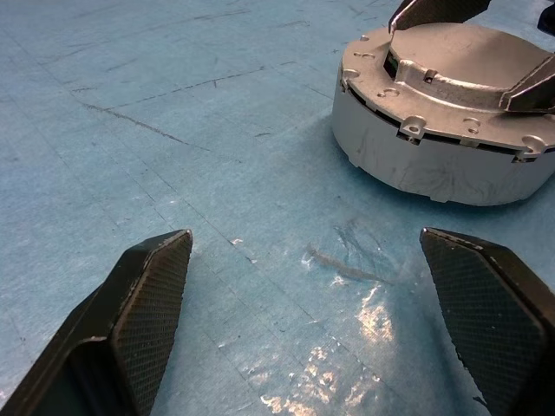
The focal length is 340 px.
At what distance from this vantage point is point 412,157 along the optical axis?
0.373 ft

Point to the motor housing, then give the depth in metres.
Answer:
(442, 169), 0.114 metres

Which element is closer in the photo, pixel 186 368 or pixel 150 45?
pixel 186 368

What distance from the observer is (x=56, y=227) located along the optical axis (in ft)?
0.392

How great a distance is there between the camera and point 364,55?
13.5 centimetres

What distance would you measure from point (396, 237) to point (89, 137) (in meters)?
0.139

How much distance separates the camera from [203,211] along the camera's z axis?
0.419ft

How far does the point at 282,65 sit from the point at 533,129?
144 mm

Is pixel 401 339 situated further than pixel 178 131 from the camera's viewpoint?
No

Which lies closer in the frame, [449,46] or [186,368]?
[186,368]

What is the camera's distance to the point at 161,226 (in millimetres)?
122

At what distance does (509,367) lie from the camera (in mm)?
65

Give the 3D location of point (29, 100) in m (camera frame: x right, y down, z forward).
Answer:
(-0.126, -0.057, 0.171)

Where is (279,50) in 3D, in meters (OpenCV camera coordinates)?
(0.002, -0.106, 0.223)

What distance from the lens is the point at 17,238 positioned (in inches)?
4.55

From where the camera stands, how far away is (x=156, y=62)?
0.665ft

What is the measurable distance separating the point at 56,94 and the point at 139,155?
0.073m

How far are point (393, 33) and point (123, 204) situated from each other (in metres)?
0.127
